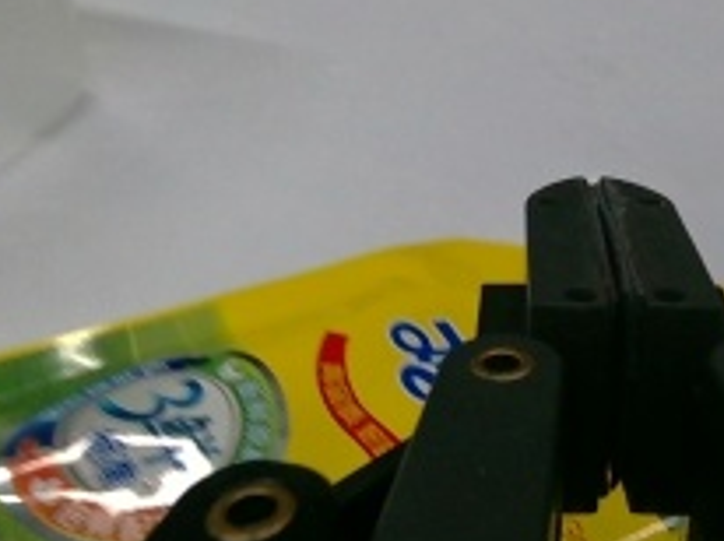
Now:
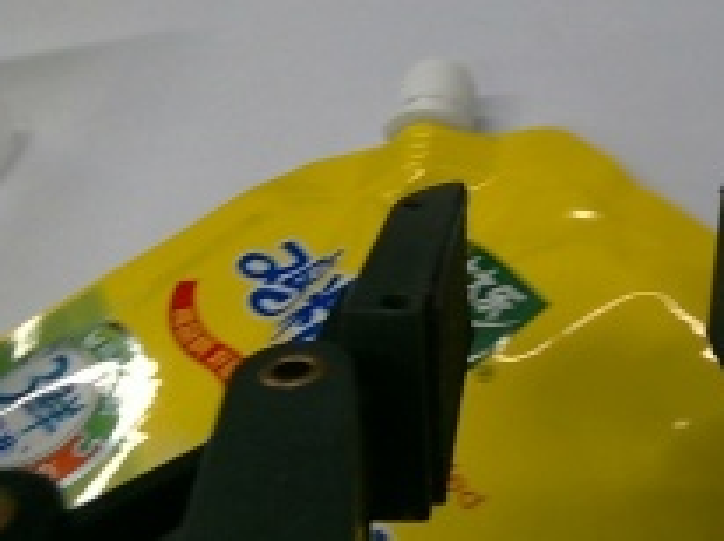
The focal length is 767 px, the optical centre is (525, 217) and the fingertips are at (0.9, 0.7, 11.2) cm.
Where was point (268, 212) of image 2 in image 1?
[418, 281]
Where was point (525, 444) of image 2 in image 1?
out of view
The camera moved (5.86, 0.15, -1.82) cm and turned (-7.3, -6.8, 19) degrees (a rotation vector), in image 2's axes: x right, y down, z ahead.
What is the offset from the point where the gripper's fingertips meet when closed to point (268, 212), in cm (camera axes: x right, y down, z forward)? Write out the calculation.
Same point in image 1: (418, 281)
Lens distortion: small
Without the rotation = (418, 281) rotated by (7.3, 6.8, -19) degrees = (519, 201)
Disparity in x = 519 − 268 = 251 px
Pixels from centre = 519 − 525 = -6 px
Depth = (focal length × move right − pixels from centre × move ahead) / disparity = (767 × 5.86 − (-6) × (-1.82)) / 251 = (4494.62 − 10.92) / 251 = 4483.7 / 251 = 17.9 cm
Right of the camera = (x − centre x) × depth / focal length = (268 − 525) × 17.9 / 767 = -6.0 cm
Down from the camera = (y − centre y) × depth / focal length = (212 − 217) × 17.9 / 767 = -0.1 cm
From the fingertips = (right, down, depth) − fingertips = (-6.0, -0.1, 17.9) − (0.9, 0.7, 11.2) = (-6.9, -0.8, 6.7) cm
Would the fingertips close on that exact spot? no
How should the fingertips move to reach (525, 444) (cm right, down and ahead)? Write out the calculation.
Same point in image 1: out of view, so can't triangulate
Depth by eye ≈ 13.0 cm
Right of the camera = (x − centre x) × depth / focal length = (525 − 525) × 13.0 / 767 = 0.0 cm
Down from the camera = (y − centre y) × depth / focal length = (444 − 217) × 13.0 / 767 = 3.8 cm
From the fingertips = (right, down, depth) − fingertips = (0.0, 3.8, 13.0) − (0.9, 0.7, 11.2) = (-0.9, 3.1, 1.8) cm
Would the fingertips close on that exact spot? no
